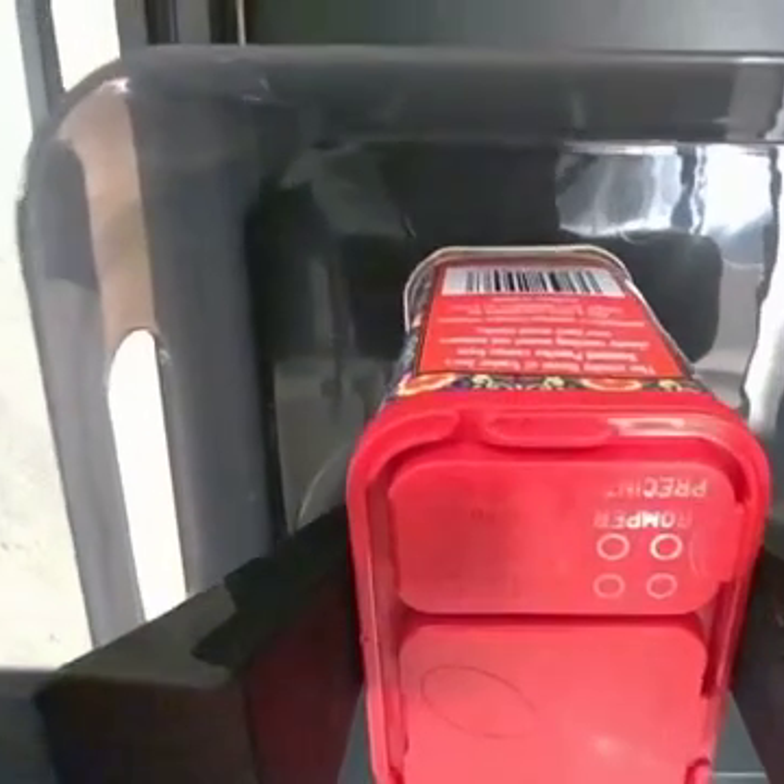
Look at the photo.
Query: Under 20 millimetres from my fingertips to the red square tub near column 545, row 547? Answer yes or no.
Result: no
